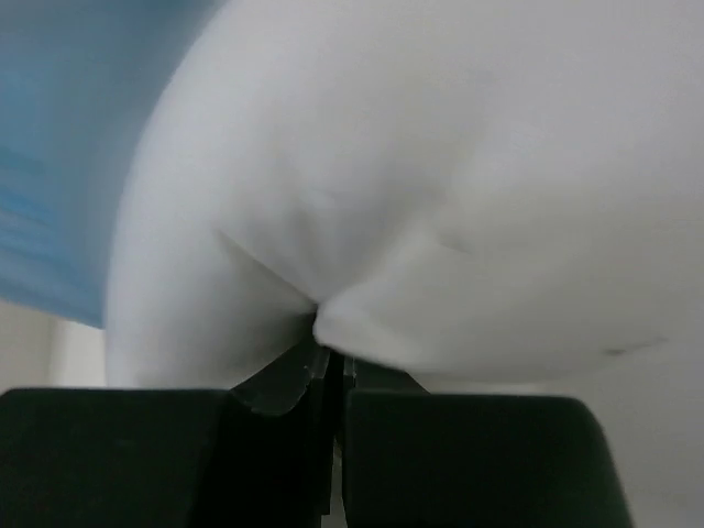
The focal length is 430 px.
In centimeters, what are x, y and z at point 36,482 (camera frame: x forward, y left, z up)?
(3.0, 2.2, -1.5)

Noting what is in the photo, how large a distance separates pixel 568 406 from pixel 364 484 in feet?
0.054

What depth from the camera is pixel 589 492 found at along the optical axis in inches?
1.14

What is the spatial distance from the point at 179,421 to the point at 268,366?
0.197 ft

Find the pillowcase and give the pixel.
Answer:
(66,165)

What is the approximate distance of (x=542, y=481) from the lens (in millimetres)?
29

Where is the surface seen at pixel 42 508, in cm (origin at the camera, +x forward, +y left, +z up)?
(2.8, 2.1, -1.6)

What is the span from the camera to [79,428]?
32 mm

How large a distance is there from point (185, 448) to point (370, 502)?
0.014 m

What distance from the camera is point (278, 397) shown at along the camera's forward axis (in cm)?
7.4

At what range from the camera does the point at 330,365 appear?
9.4 cm

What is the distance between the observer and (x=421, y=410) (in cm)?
3.3

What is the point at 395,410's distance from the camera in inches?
1.28

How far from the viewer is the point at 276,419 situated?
0.135ft
